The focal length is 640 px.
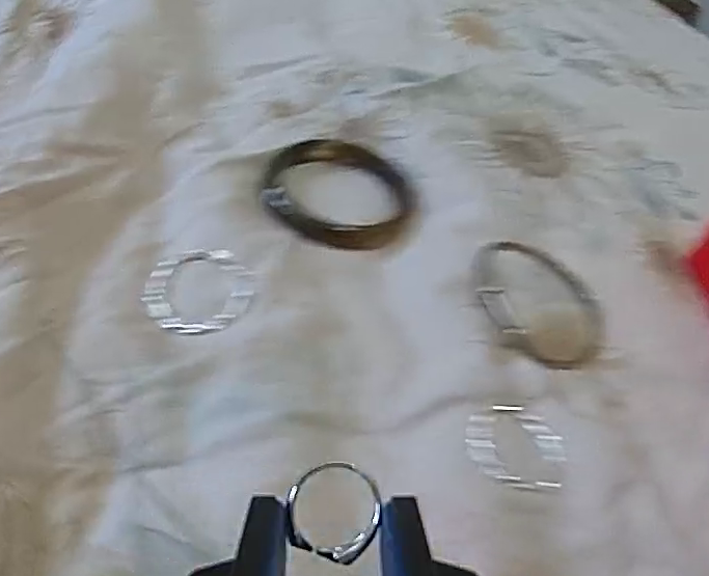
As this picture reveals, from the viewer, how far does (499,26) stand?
0.55 meters

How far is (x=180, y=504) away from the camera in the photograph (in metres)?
0.19

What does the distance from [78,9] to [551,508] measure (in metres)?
0.45

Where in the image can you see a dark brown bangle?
[335,194]

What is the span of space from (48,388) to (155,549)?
0.07m

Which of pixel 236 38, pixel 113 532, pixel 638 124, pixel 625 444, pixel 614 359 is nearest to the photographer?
pixel 113 532

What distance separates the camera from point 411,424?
0.23 m

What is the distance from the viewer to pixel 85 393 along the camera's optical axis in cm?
21.3

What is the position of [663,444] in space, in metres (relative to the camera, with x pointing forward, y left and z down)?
(0.253, -0.138, 0.067)

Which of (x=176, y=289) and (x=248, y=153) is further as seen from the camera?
(x=248, y=153)

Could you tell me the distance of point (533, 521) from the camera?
21.5cm

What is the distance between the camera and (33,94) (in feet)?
0.97

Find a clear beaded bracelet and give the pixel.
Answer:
[515, 447]

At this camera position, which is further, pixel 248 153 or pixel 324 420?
pixel 248 153

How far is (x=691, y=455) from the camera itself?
0.827 feet

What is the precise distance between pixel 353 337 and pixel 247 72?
214 mm

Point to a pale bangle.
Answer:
(535, 303)

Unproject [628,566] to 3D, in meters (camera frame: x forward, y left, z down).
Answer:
(0.209, -0.105, 0.103)

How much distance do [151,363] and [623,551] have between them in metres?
0.19

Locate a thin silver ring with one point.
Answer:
[335,508]

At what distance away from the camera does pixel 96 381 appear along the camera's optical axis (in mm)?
217
